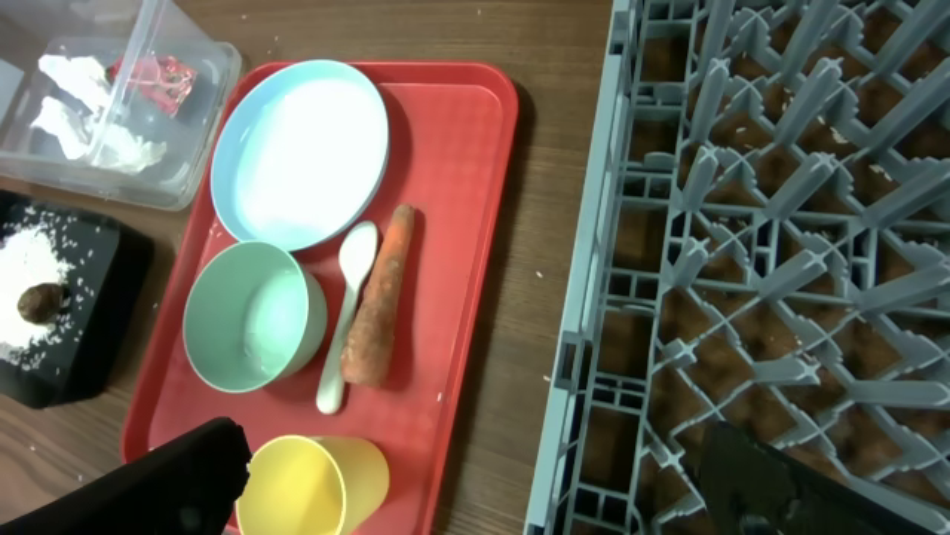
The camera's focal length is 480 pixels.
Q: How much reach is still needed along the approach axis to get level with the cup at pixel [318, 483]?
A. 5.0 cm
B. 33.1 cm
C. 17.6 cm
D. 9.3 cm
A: C. 17.6 cm
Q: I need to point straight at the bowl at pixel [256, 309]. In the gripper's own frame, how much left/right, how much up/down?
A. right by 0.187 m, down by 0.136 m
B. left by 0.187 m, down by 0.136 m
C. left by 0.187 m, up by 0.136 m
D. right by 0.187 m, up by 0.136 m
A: B. left by 0.187 m, down by 0.136 m
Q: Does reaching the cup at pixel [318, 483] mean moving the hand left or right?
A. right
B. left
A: B. left
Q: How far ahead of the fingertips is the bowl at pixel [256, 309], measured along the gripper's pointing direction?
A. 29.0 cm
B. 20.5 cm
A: A. 29.0 cm
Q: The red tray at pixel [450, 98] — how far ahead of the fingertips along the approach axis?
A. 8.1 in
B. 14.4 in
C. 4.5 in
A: B. 14.4 in
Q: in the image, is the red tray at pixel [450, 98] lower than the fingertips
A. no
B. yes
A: A. no
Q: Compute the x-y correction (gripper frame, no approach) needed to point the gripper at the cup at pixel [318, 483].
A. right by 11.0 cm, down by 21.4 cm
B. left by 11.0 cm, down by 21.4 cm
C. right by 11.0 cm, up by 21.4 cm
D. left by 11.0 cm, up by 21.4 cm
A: B. left by 11.0 cm, down by 21.4 cm
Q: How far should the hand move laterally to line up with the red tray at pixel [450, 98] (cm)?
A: Left by 1.9 cm.
